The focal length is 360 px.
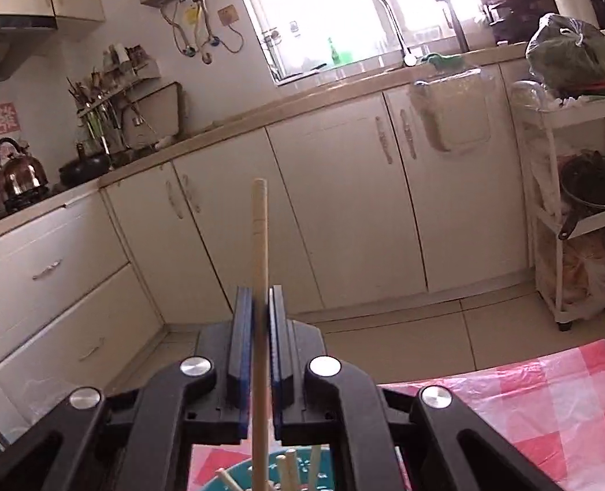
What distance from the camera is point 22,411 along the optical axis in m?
0.738

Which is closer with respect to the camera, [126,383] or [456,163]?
[456,163]

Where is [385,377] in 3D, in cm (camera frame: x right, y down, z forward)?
(24.6, 38.5, 97.2)

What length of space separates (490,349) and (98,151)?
1747mm

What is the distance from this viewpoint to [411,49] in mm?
1280

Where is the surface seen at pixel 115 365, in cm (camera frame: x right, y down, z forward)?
(-70.0, 48.2, 118.1)

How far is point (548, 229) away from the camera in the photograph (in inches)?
32.36

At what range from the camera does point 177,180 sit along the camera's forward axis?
1170 millimetres

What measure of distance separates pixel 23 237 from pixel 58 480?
3.918 feet

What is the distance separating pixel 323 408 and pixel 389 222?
40.67 inches

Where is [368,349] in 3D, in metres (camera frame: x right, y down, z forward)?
(0.218, 0.336, 1.103)

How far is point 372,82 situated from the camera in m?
0.909

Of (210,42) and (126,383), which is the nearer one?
(126,383)

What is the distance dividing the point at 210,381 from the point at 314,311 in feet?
4.001

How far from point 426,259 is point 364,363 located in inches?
14.84

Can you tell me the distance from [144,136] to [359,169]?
1.122 m

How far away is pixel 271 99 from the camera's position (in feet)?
4.937

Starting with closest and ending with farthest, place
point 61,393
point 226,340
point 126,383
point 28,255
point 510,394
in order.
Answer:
point 226,340 → point 510,394 → point 61,393 → point 28,255 → point 126,383

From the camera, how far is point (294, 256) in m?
1.198

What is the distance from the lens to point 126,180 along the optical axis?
47.81 inches

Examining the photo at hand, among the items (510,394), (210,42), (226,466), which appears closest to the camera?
(510,394)

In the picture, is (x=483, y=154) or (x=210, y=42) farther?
(x=210, y=42)

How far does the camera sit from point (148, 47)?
147.2 cm
